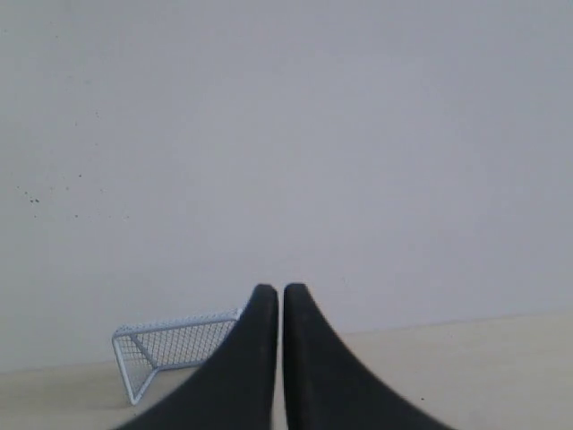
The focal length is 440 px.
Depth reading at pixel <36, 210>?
roughly 74.3 centimetres

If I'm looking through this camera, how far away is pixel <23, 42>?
roughly 66.3 centimetres

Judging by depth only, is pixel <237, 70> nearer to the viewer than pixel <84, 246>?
yes

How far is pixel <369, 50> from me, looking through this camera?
roughly 62.8 centimetres

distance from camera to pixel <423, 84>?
roughly 63.6 centimetres

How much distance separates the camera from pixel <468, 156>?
roughly 66.0 centimetres

